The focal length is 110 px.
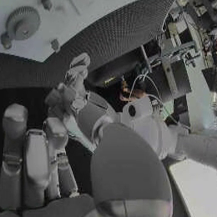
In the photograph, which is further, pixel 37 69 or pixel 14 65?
pixel 37 69

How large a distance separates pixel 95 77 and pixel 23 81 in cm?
124.3

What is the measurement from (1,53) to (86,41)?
26.0cm

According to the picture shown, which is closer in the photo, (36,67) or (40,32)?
(40,32)

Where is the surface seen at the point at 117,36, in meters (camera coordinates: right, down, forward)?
(0.043, -0.228, 0.425)

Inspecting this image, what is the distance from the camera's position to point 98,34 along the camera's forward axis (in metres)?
0.354

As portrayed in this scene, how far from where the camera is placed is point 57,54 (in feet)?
1.091

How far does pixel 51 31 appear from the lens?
0.216m

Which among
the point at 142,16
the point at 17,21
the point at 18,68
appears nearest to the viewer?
the point at 17,21

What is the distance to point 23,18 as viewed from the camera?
0.129 meters

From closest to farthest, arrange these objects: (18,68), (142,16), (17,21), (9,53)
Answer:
(17,21)
(9,53)
(18,68)
(142,16)

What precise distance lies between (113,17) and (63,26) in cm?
15.1

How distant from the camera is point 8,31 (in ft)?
0.405

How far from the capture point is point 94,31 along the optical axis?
12.79 inches

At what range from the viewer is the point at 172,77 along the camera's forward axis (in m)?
1.205

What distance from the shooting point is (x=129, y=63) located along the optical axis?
1427 millimetres

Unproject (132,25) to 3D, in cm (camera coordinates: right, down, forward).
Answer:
(10.2, -24.7, 39.1)

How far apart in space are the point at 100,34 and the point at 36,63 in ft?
0.734

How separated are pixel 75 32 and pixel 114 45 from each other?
271 mm

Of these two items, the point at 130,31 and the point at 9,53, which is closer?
the point at 9,53

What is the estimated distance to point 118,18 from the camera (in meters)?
0.314

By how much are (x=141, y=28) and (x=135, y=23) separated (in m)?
0.070

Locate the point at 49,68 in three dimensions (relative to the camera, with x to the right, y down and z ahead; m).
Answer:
(-0.217, -0.132, 0.384)
